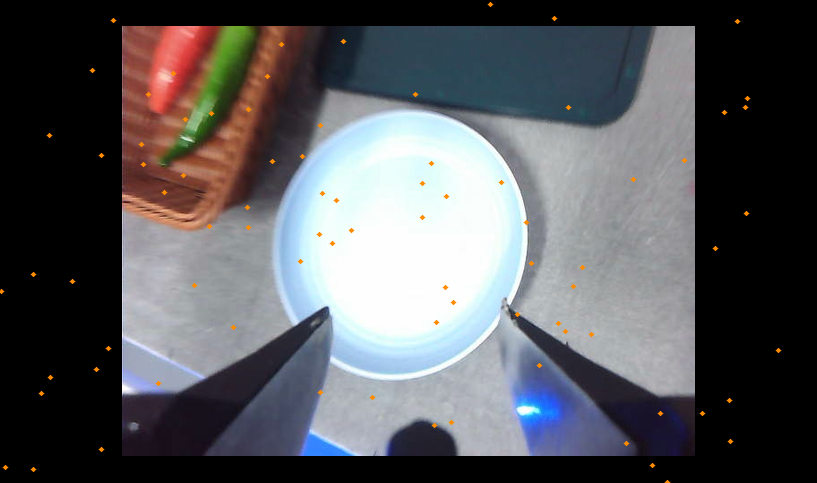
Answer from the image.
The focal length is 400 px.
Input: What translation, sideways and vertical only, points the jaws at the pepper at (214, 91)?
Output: Left: 173 mm, up: 65 mm
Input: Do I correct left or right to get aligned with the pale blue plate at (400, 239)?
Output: Left
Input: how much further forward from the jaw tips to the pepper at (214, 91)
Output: 258 mm
